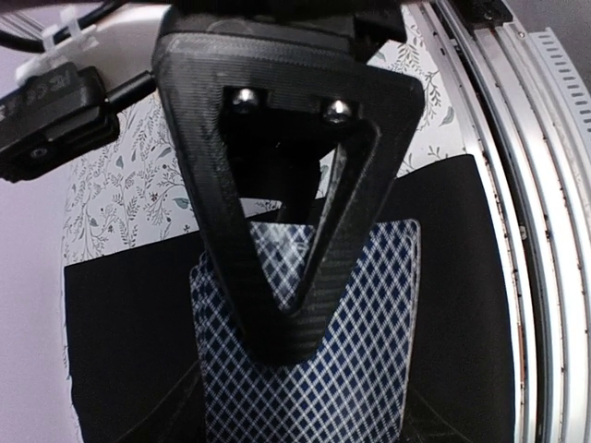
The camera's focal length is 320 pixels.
Prompt: 5 inches: is pixel (301, 41) farther than that from the camera? Reply YES or NO.
Response: NO.

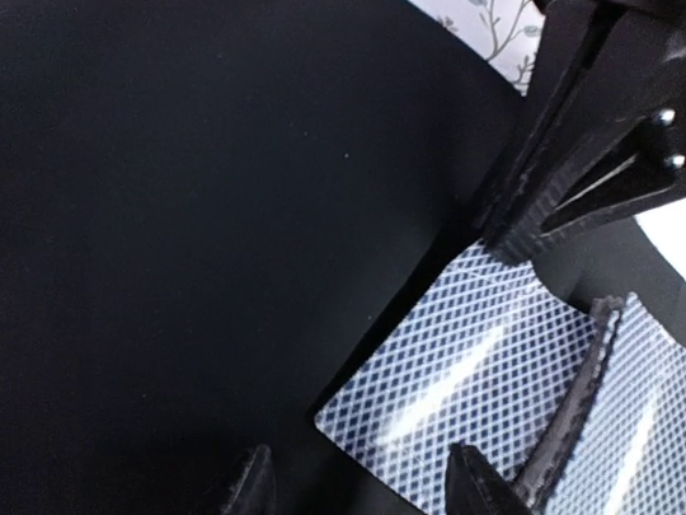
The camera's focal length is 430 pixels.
Prompt: 8 inches: is pixel (370, 223) farther than that from the camera? Reply YES or NO.
Response: NO.

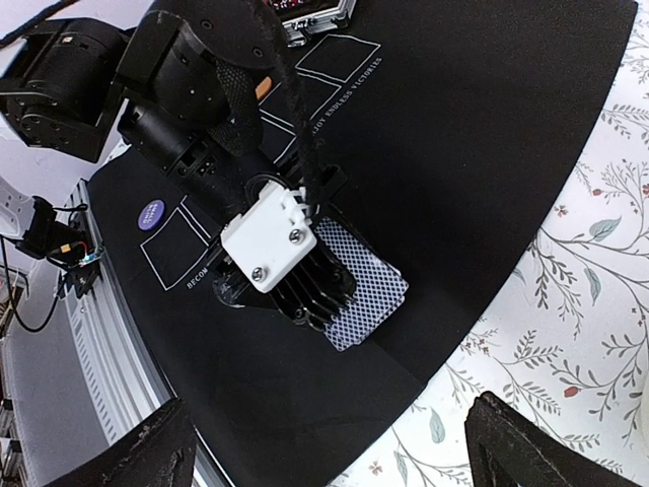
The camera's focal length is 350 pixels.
Prompt: 13 inches: is pixel (337, 391) farther than that from the camera? Reply YES or NO.
Response: NO.

